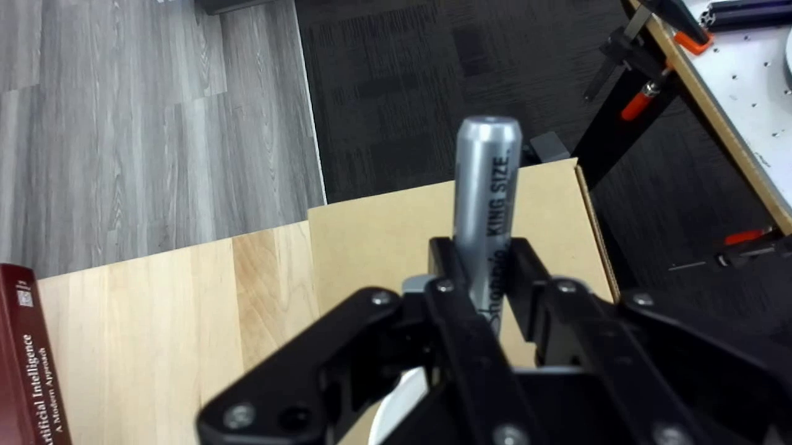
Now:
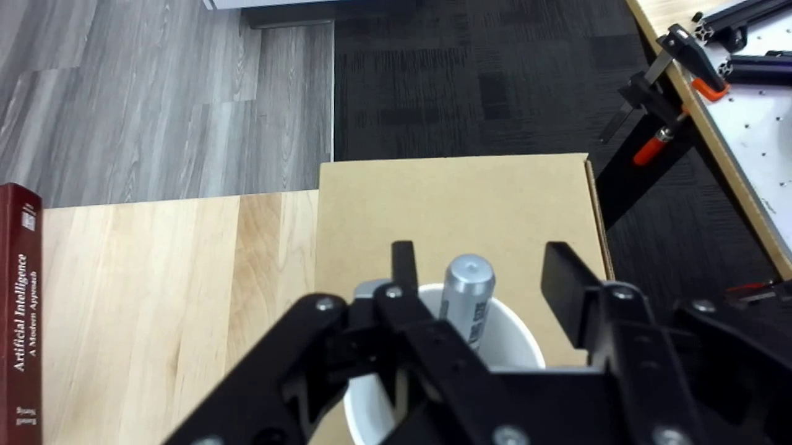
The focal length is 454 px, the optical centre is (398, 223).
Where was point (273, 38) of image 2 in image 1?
[233, 21]
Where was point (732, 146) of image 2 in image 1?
[720, 100]
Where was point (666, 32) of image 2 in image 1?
out of view
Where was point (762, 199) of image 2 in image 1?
[756, 154]
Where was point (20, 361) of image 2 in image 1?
[48, 442]
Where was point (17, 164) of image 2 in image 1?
[2, 195]
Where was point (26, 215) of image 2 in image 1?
[21, 293]
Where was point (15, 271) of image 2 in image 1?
[23, 354]
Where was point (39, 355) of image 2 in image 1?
[66, 430]
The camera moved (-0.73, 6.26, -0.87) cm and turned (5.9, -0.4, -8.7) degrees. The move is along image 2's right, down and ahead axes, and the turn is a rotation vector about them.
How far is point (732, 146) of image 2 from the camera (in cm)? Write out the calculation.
Match in image 1: (720, 100)
Lens distortion: small
With the camera's turn undone = (720, 100) rotated by (-5.9, 0.4, 8.7) degrees = (731, 198)
Shift in y = 198 − 146 = 52 px
Pixels from centre = 198 − 223 = -25 px
Depth = (focal length × move down − pixels from centre × move ahead) ÷ shift = (454 × 6.26 − (-25) × (-0.87)) ÷ 52 = (2842.04 − 21.75) ÷ 52 = 2820.29 ÷ 52 = 54.2 cm
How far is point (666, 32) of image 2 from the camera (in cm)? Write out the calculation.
Match in image 1: out of view, so can't triangulate
Depth by eye ≈ 59.7 cm
